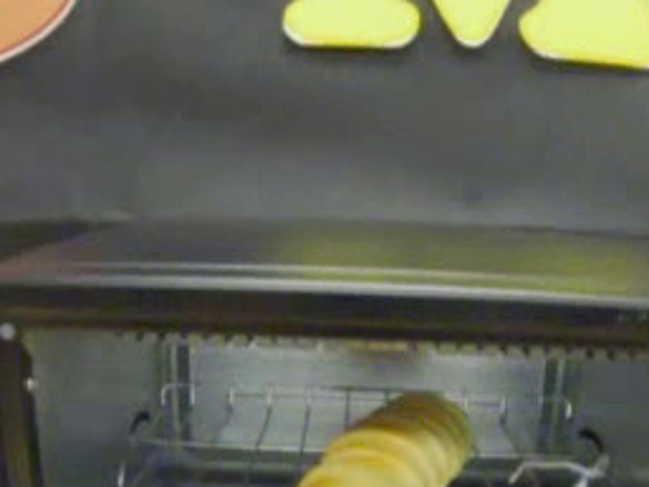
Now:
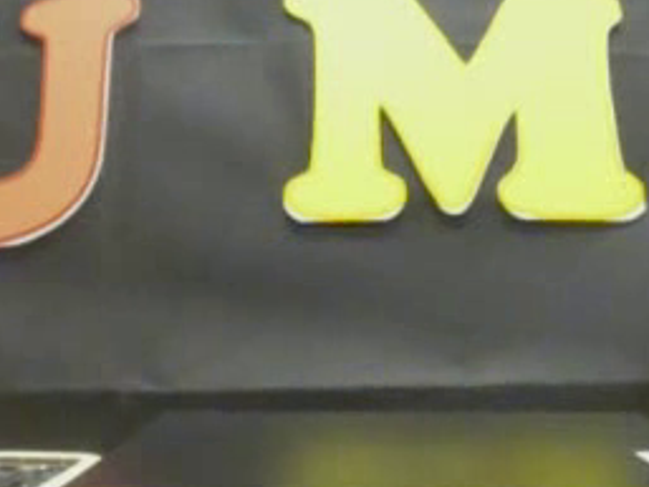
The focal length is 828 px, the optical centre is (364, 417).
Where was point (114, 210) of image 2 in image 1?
[94, 31]
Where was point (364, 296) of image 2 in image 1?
[366, 129]
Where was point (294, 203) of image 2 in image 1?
[294, 24]
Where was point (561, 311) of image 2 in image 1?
[582, 159]
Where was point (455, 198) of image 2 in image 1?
[473, 29]
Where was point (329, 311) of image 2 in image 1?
[326, 143]
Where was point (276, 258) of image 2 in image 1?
[271, 85]
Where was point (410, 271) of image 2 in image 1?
[417, 105]
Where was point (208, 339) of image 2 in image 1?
[188, 169]
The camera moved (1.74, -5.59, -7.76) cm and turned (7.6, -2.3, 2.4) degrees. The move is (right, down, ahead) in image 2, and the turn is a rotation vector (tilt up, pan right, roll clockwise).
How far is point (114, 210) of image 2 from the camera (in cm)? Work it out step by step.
Match in image 1: (94, 31)
Lens distortion: too large to triangulate
Depth ≈ 72.5 cm
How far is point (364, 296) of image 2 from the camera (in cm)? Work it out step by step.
Match in image 1: (366, 129)
Lens distortion: too large to triangulate
Depth ≈ 73.4 cm
